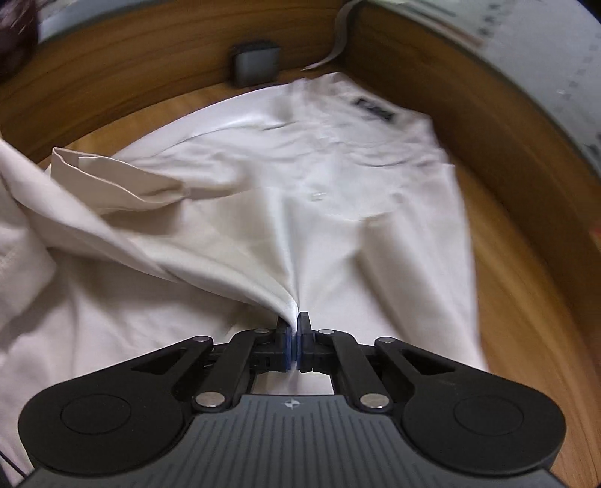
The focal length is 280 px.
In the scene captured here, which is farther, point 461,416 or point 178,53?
point 178,53

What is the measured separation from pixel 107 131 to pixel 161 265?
0.771 feet

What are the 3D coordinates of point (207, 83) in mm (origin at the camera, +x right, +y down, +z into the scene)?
(-112, -227, 312)

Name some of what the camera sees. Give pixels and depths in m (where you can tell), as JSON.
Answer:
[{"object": "sleeve cuff", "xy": [112, 180]}, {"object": "shirt", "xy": [338, 180], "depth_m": 0.225}]

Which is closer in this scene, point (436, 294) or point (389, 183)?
point (436, 294)

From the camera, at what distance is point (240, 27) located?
266mm

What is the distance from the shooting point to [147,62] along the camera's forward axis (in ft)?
0.776

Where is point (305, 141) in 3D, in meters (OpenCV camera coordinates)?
(0.014, -0.110, 0.261)

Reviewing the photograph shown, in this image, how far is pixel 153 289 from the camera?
0.158 m

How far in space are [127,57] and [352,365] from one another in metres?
0.354

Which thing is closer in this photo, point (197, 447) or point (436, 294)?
point (197, 447)

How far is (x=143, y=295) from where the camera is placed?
0.154m

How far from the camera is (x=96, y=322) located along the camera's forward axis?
5.50 inches

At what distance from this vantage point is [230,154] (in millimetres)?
215

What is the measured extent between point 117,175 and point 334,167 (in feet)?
0.581

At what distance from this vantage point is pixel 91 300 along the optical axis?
146 mm

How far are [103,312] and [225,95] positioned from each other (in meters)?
0.289

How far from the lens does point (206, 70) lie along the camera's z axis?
295 mm
